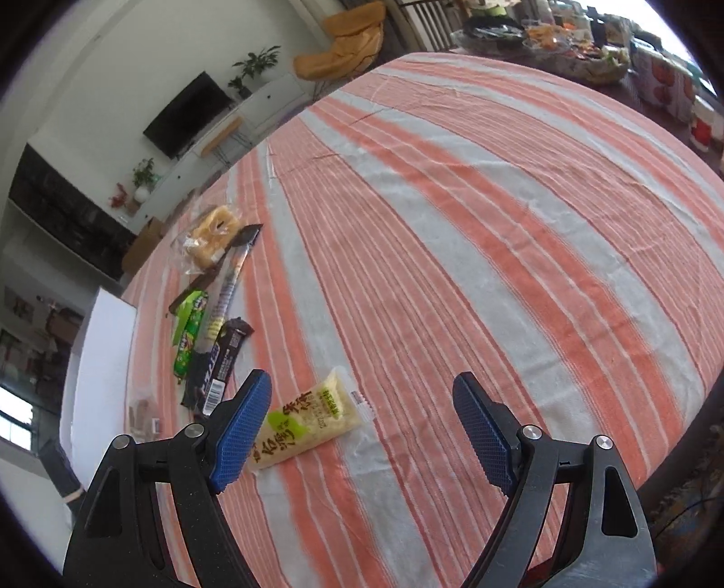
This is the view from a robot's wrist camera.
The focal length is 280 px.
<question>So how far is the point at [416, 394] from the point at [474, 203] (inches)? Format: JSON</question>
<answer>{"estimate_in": 6}</answer>
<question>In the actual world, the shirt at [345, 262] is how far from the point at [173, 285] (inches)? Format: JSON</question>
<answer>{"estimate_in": null}</answer>
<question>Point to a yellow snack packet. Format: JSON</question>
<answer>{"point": [308, 421]}</answer>
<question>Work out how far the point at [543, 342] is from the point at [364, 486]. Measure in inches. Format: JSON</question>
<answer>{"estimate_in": 5}</answer>
